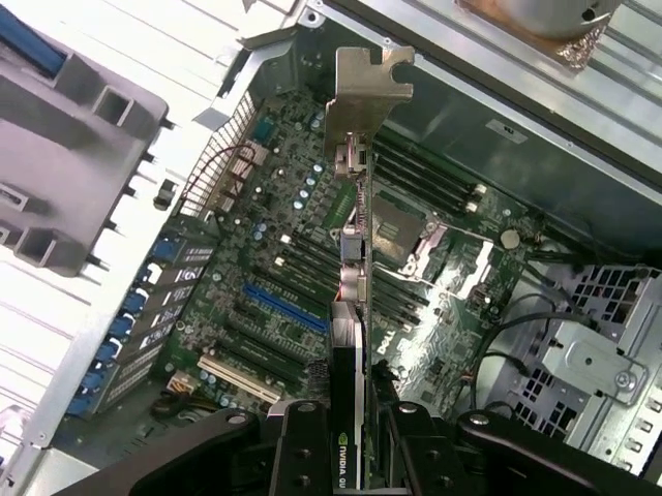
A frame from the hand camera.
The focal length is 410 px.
Weighing point <20, 293> against point <523, 441> for camera distance, the nearer is point <523, 441>.
The camera is separated from point <319, 20> by 0.260m.
From the viewpoint of this photo, point <38, 221> is 0.405m away.
